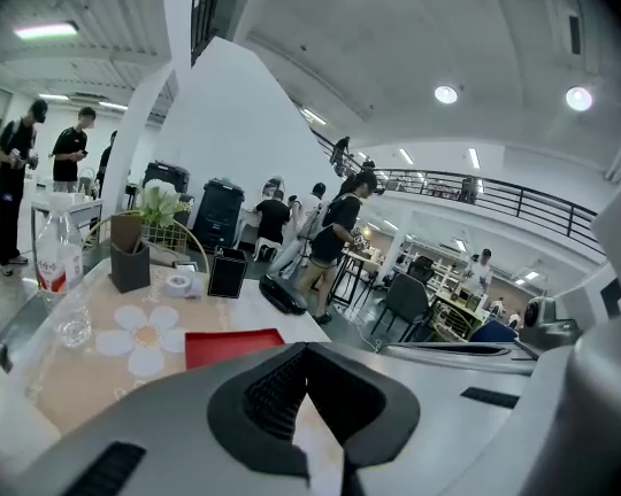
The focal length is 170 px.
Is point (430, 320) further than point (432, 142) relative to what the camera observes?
No

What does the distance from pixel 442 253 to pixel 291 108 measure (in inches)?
194.09

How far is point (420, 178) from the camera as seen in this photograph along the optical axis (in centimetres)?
449.0

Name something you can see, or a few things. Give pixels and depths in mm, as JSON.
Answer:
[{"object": "red tray", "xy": [231, 346], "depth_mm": 282}]

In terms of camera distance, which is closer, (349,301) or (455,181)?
(349,301)

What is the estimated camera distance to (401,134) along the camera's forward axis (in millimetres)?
4659

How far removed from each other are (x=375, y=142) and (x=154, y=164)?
6230 millimetres

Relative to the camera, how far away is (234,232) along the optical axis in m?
2.45

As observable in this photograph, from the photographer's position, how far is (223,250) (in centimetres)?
43.1

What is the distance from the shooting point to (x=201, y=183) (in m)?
2.40

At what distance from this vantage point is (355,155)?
6043 mm

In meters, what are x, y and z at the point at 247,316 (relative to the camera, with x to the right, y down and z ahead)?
(-0.156, 0.170, 0.395)

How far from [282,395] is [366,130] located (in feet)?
23.42

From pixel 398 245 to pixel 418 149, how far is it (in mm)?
3164

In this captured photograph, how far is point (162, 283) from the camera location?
36.1 centimetres

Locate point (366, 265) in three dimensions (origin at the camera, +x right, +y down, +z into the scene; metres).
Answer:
(0.899, 0.281, 2.718)

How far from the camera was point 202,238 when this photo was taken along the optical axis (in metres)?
2.19

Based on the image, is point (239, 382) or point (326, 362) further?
point (326, 362)
